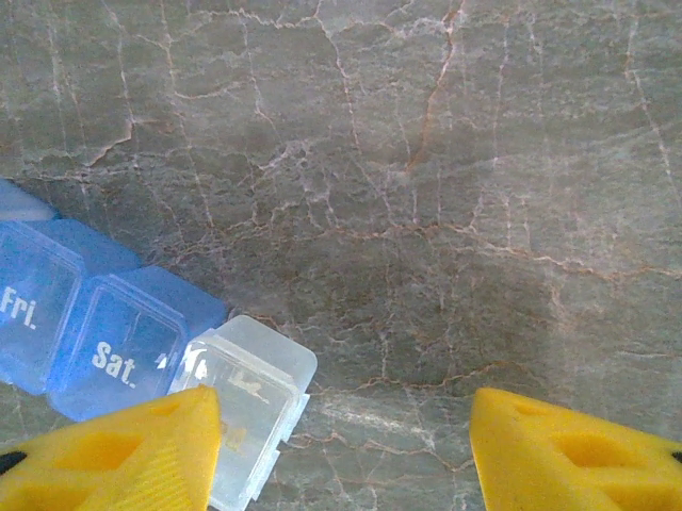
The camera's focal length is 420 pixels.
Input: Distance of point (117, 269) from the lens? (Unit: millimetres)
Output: Estimated at 102 mm.
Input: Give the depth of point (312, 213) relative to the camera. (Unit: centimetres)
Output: 10.8 cm or so.
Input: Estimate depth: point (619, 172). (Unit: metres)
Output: Its depth is about 0.094 m.
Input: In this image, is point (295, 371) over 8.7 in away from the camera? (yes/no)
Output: no
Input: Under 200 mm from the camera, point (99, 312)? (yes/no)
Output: yes
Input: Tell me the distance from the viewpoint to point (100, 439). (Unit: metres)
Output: 0.070 m or so.
